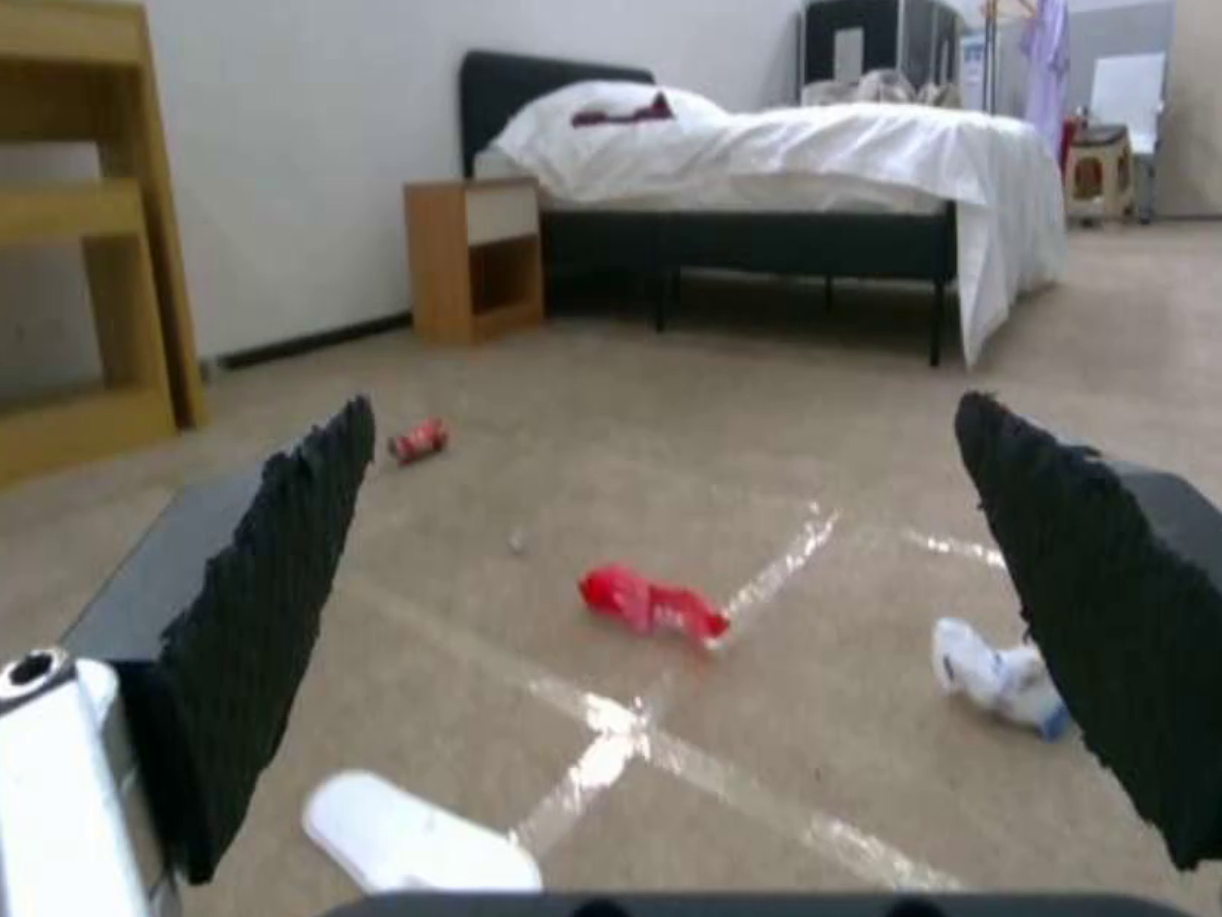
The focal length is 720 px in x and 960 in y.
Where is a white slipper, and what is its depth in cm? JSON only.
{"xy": [411, 830], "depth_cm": 69.3}
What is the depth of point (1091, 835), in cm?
66.3
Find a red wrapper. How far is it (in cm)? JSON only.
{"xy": [650, 603], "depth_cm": 97.7}
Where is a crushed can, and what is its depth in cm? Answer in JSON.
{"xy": [418, 442], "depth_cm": 158.7}
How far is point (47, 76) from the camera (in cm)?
171.7
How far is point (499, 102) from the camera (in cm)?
319.9
